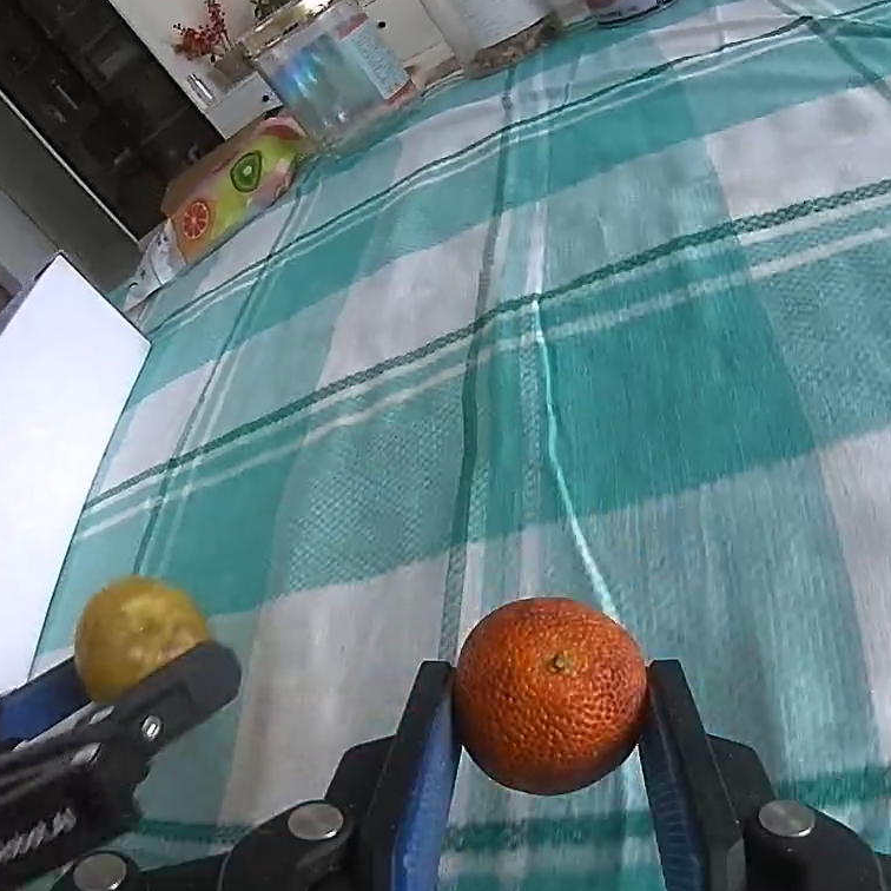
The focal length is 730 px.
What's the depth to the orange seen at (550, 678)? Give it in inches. From the viewpoint of this photo, the orange seen at (550, 678) is 4.1 in away.
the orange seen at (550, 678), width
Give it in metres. From the image, the width of the orange seen at (550, 678) is estimated at 0.029 m.
